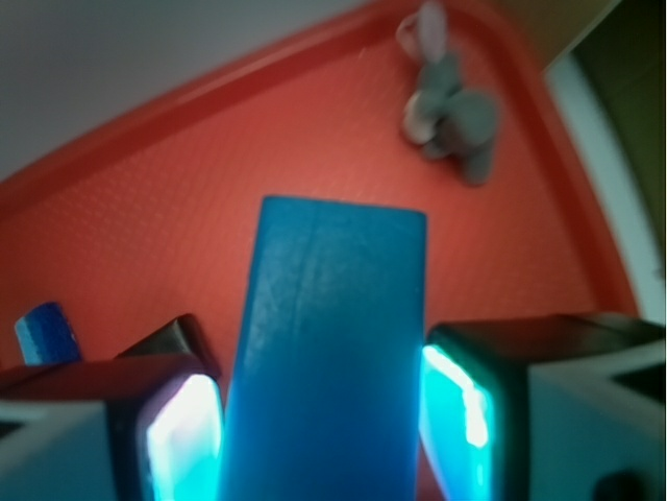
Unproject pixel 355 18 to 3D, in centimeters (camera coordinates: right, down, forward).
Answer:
(2.4, -14.3, 20.0)

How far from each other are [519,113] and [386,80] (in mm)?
82

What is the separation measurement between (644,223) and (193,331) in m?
0.28

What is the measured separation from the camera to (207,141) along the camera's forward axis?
216 millimetres

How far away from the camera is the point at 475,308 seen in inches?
7.73

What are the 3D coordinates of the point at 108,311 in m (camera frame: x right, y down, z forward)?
(-0.133, 0.036, 0.214)

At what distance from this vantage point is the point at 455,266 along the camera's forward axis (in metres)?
0.20

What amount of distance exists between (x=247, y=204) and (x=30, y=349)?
159 millimetres

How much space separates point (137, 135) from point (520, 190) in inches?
9.38

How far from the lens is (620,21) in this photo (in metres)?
0.16

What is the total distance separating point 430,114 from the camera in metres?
0.18

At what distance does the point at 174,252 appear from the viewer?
21.3 cm

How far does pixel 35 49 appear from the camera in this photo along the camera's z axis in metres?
0.23

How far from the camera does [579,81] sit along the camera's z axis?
203 mm

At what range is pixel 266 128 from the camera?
8.39 inches

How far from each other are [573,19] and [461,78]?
6.0 centimetres

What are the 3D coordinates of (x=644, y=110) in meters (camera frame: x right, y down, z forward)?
(0.188, -0.083, 0.174)

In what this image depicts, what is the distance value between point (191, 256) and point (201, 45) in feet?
0.45
